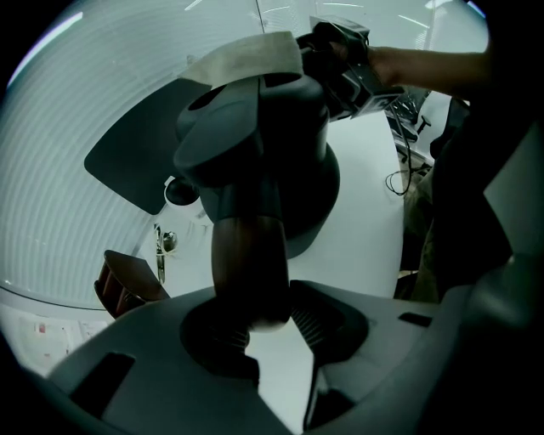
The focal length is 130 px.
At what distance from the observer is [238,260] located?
57 mm

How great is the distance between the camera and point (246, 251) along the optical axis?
0.188 feet

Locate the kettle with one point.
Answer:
(276, 161)

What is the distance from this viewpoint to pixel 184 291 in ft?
0.71

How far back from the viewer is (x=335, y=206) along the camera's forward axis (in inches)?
9.71

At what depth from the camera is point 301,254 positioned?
0.715 ft
